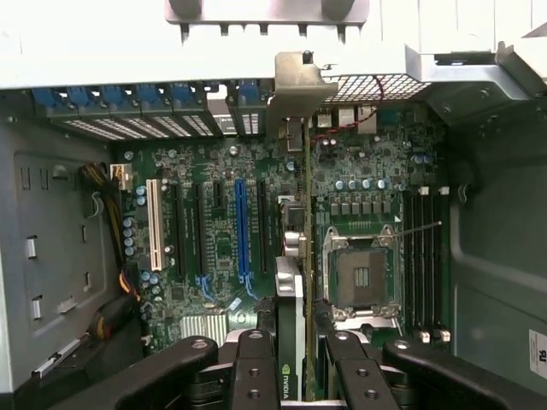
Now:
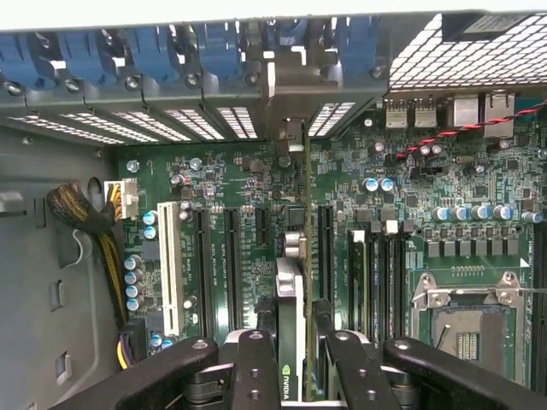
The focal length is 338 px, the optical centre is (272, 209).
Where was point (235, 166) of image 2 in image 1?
[199, 155]
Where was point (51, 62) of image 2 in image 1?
[93, 93]
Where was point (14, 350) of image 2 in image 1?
[62, 259]
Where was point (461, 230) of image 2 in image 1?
[354, 197]
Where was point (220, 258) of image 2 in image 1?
[190, 218]
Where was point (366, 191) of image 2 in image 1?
[288, 171]
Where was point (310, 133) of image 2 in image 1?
[248, 132]
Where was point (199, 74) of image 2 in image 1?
[171, 99]
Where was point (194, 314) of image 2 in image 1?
[172, 259]
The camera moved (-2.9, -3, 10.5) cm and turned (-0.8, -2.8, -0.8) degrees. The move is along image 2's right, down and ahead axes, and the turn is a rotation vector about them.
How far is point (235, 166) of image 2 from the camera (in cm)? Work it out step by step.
In image 1: (199, 155)
Lens distortion: small
Corrected for the turn = (199, 155) rotated by (0.8, 2.8, 0.8) degrees = (217, 150)
Disparity in x = 217 - 235 = -18 px
Pixels from centre = 217 - 272 = -55 px
Depth = (focal length * move right - pixels from centre * move ahead) / disparity = (338 * (-2.9) - (-55) * 10.5) / (-18) = (-980.2 - (-577.5)) / (-18) = -402.7 / (-18) = 22.4 cm
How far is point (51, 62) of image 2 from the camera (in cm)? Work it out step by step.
In image 1: (93, 93)
Lens distortion: small
Corrected for the turn = (93, 93) rotated by (0.8, 2.8, 0.8) degrees = (114, 88)
Disparity in x = 114 - 51 = 63 px
Pixels from centre = 114 - 272 = -158 px
Depth = (focal length * move right - pixels from centre * move ahead) / disparity = (338 * (-2.9) - (-158) * 10.5) / 63 = (-980.2 - (-1659)) / 63 = 678.8 / 63 = 10.8 cm
